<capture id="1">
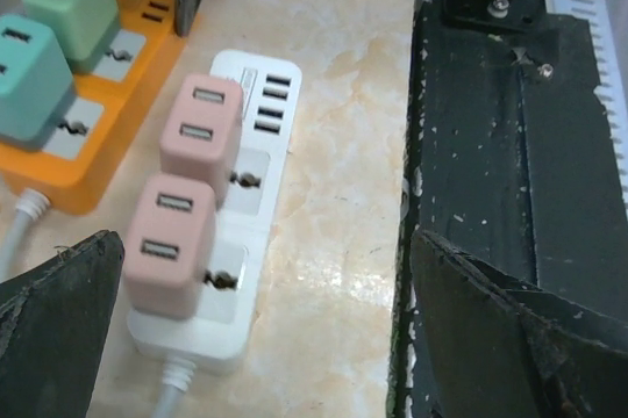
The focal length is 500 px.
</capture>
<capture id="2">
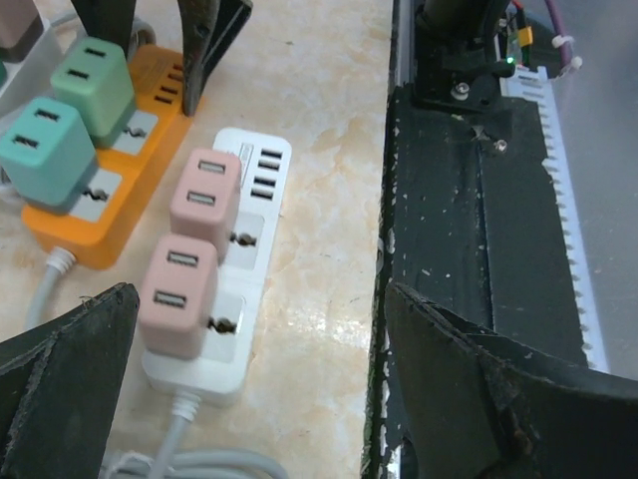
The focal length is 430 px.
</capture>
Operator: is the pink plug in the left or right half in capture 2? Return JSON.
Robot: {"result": "left"}
